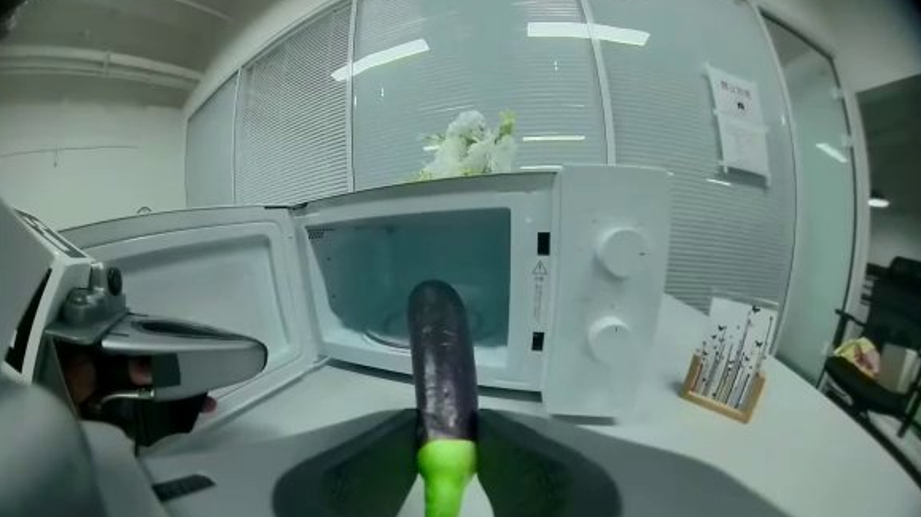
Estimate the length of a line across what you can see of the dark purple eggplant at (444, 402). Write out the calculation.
Physical span ≈ 3.0 cm
Edges: (416, 404), (477, 400)
Apparent span = √((477 - 416)² + (404 - 400)²) = 61 px
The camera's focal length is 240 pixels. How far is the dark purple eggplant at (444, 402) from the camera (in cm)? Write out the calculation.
Depth = focal length · physical span / apparent span = 240 · 3.0 / 61 = 11.8 cm
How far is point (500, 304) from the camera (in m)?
0.482
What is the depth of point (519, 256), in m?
0.232
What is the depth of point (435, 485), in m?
0.093
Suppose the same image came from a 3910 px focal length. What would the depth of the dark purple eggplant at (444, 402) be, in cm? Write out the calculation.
Depth = focal length · physical span / apparent span = 3910 · 3.0 / 61 = 192.3 cm
